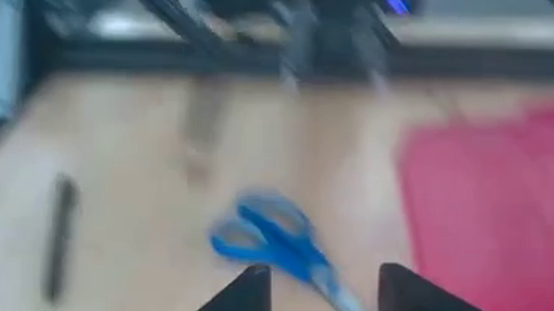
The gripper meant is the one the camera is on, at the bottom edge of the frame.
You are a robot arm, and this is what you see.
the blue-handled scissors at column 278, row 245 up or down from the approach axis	down
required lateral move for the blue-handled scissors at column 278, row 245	left
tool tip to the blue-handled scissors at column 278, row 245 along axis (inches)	10
